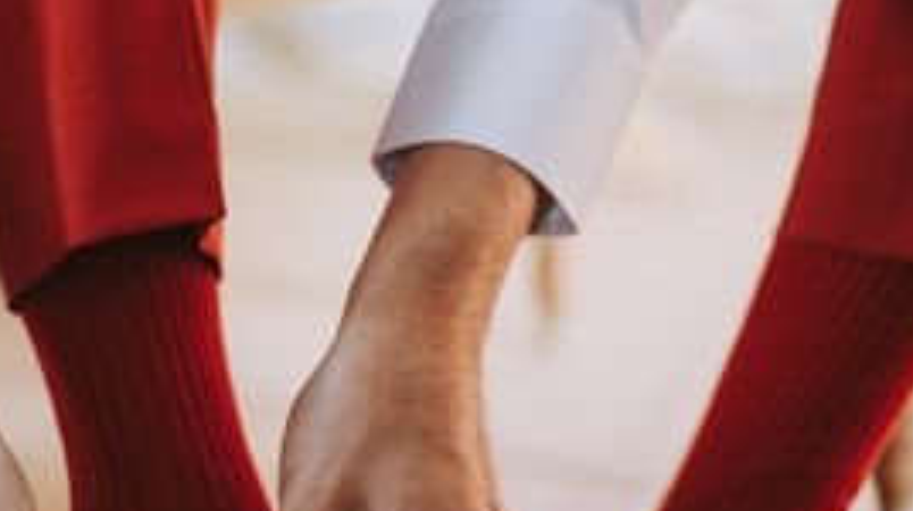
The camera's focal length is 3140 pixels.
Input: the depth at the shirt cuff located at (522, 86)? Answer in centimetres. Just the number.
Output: 104.9
